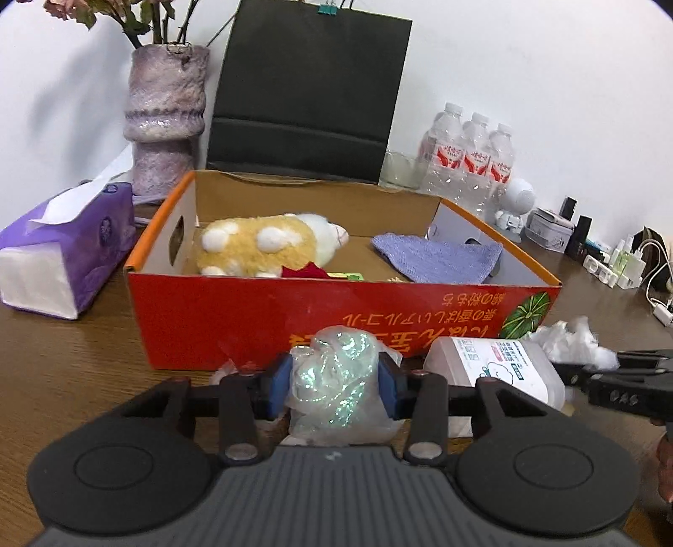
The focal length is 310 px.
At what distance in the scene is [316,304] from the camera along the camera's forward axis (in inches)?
6.45

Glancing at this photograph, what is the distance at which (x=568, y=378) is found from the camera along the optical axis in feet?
0.566

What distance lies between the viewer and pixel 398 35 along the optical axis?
33.4 centimetres

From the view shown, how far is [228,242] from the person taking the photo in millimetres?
231

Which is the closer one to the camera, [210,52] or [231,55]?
[231,55]

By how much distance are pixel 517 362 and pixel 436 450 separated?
146 millimetres

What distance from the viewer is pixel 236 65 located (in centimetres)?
33.5

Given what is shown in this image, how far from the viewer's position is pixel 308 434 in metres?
0.126

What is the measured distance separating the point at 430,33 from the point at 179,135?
18.41 inches

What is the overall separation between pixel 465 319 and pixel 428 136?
436mm

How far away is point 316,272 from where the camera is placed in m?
0.212

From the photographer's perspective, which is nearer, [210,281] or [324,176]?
[210,281]

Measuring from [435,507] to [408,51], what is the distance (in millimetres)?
613

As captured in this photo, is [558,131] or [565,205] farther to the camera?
[565,205]

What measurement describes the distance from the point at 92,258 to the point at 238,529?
0.794ft

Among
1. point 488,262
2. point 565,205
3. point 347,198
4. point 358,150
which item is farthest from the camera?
point 565,205

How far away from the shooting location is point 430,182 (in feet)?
1.735

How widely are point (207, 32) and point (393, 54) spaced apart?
31.3 cm

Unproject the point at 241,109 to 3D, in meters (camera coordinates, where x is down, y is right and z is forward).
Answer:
(-0.236, -0.127, 0.369)

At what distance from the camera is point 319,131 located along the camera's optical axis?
403mm

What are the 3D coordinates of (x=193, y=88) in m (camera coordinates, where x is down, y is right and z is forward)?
(-0.278, -0.201, 0.353)

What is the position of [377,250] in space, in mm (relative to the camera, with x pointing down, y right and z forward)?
(-39, 53, 380)

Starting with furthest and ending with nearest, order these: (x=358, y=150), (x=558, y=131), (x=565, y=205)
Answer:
(x=565, y=205) → (x=558, y=131) → (x=358, y=150)
